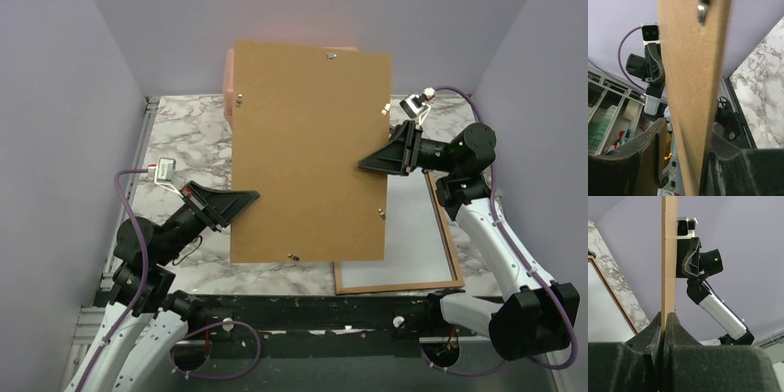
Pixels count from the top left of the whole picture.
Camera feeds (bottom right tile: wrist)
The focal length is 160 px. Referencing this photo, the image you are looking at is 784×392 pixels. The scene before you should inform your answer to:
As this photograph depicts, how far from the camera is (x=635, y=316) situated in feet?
2.607

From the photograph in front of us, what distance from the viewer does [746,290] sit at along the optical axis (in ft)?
2.644

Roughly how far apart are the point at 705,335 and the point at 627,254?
62.9 cm

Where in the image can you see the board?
[669,257]

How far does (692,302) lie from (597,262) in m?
0.513

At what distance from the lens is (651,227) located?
859 millimetres

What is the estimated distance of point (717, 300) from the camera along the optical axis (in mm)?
505

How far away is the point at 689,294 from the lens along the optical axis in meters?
0.489

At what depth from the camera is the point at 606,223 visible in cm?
89.7

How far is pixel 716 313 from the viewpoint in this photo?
51.2cm

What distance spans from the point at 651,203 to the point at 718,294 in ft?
1.958

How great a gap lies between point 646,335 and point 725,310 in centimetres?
45.2

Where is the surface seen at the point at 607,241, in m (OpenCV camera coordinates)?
(-0.463, -0.311, 0.905)

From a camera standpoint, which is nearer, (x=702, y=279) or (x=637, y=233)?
(x=702, y=279)

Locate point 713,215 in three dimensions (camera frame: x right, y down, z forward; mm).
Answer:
(134, -386, 793)

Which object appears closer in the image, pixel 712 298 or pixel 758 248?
pixel 712 298

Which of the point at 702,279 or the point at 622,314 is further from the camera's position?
the point at 622,314

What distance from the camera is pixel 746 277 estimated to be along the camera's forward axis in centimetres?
79.9
